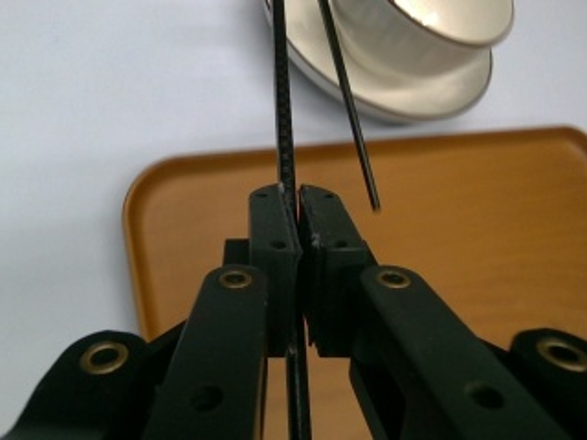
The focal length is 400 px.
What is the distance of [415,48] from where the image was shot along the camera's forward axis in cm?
22.9

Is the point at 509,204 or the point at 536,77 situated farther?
the point at 536,77

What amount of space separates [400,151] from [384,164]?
1.7 cm

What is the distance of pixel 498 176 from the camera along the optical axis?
300 mm

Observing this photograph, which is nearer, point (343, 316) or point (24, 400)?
point (343, 316)

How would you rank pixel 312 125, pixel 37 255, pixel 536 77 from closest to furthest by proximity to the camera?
pixel 37 255 → pixel 312 125 → pixel 536 77

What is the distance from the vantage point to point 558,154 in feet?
1.114

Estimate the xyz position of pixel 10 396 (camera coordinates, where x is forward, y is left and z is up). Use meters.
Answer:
(0.147, 0.111, -0.070)

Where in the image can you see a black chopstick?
[283,101]

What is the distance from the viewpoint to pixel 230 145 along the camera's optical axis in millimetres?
231

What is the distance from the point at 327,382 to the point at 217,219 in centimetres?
9.7

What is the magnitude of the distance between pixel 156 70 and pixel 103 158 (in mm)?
67

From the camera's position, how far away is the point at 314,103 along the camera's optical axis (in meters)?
0.266

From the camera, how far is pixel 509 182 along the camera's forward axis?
30.3cm

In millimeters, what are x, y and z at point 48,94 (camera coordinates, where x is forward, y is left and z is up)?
(198, 128, 66)

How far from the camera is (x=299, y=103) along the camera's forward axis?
26.1cm

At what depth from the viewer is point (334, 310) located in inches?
3.22

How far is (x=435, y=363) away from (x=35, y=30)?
254mm
